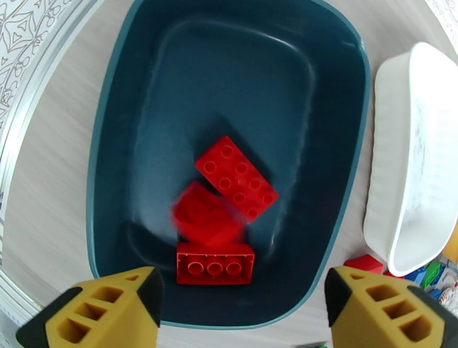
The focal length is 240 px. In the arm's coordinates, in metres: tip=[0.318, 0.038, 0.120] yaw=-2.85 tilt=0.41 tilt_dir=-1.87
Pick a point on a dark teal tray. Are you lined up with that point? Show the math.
Dark teal tray: at (114, 143)
Going straight down, the gripper lands at: (209, 217)
Offset right in the image: about -0.063 m
Offset up in the image: about 0.057 m
Image right, in the arm's axes = (cos(yaw), sin(yaw)) = (cos(-2.85), sin(-2.85)) = (-0.958, -0.287)
Image up, in the arm's axes = (-sin(yaw), cos(yaw)) = (0.287, -0.958)
Move = offset right * image right + offset up * image up = -0.063 * (-0.958, -0.287) + 0.057 * (0.287, -0.958) = (0.077, -0.037) m
Target = tip + move = (0.318, 0.038) + (0.077, -0.037) = (0.395, 0.001) m
Length of the move = sqrt(0.077^2 + (-0.037)^2) = 0.085 m
Lined up (within 0.02 m)? 0.085 >= 0.02, so no
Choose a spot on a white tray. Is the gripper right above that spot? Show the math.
White tray: at (411, 143)
Going straight down, the gripper lands at: (209, 217)
Offset right in the image: about 0.163 m
Offset up in the image: about 0.060 m
Image right, in the arm's axes = (cos(yaw), sin(yaw)) = (cos(-2.85), sin(-2.85)) = (-0.958, -0.287)
Image up, in the arm's axes = (-sin(yaw), cos(yaw)) = (0.287, -0.958)
Move = offset right * image right + offset up * image up = 0.163 * (-0.958, -0.287) + 0.060 * (0.287, -0.958) = (-0.139, -0.104) m
Target = tip + move = (0.318, 0.038) + (-0.139, -0.104) = (0.179, -0.066) m
Length of the move = sqrt((-0.139)^2 + (-0.104)^2) = 0.174 m
Lined up (within 0.02 m)? 0.174 >= 0.02, so no
